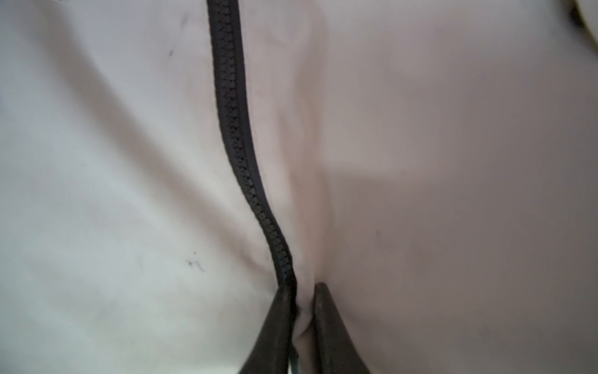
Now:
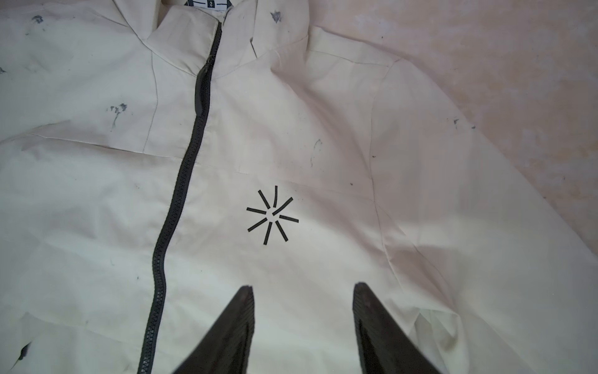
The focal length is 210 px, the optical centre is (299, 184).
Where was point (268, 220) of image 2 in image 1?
out of view
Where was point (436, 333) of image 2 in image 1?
out of view
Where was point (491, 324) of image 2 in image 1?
out of view
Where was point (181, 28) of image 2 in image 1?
out of view
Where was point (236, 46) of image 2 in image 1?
out of view
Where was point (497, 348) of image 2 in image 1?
out of view
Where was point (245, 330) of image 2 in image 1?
on the gripper
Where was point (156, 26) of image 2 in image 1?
out of view
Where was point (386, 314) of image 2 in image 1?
on the gripper
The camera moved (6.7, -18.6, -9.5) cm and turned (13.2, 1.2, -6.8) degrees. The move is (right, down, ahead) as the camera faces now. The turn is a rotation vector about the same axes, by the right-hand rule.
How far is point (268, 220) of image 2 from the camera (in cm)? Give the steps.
Same point in image 1: out of view, so can't triangulate
Depth by eye: about 19.9 cm
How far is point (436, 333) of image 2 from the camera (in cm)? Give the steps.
Same point in image 1: out of view, so can't triangulate
Depth by eye: about 18.7 cm
